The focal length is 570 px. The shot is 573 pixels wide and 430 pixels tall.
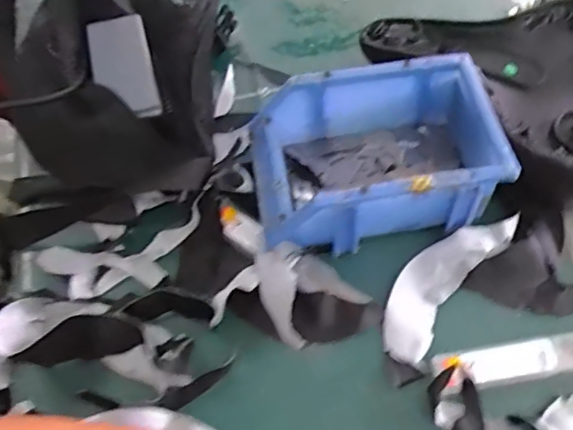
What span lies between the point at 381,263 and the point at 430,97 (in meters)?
0.14

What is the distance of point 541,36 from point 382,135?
0.525 ft

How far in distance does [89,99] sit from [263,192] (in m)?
0.15

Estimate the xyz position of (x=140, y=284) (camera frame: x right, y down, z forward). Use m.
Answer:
(-0.109, 0.052, 0.439)

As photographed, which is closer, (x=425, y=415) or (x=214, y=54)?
(x=425, y=415)

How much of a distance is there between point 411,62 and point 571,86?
0.464ft

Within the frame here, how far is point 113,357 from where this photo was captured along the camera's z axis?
40.6cm

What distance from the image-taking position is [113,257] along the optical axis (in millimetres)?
442

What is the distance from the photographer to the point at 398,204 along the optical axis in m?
0.39

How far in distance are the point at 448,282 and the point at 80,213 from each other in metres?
0.28

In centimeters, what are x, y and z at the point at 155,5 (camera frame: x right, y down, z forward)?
(-12.9, -20.7, 57.0)

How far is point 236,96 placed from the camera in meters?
0.53

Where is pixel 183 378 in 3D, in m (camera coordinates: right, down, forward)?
(-0.069, 0.110, 0.392)

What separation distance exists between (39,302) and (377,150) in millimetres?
283

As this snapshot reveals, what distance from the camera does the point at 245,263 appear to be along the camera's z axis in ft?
1.42

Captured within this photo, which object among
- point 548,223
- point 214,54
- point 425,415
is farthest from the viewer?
point 214,54

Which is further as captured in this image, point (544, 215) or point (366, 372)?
point (544, 215)

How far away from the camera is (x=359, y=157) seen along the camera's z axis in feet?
1.55

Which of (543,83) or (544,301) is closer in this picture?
(544,301)

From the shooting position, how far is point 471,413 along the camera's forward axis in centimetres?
36.6

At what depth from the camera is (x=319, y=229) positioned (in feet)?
1.34

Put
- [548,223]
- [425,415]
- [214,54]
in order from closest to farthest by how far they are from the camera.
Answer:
[425,415] < [548,223] < [214,54]

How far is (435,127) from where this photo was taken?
48.7cm
